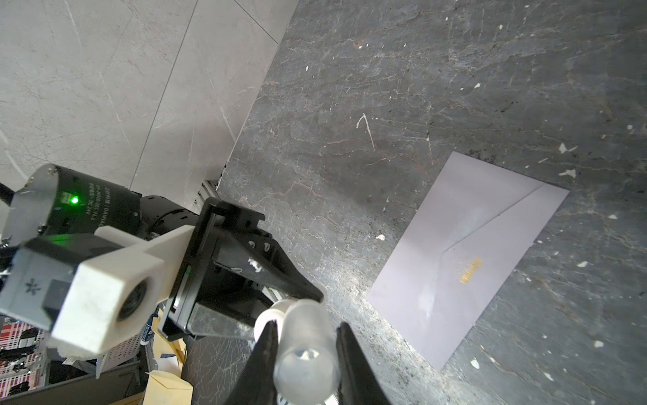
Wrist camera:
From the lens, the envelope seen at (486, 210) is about 25 cm away.
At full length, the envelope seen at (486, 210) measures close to 22 cm.
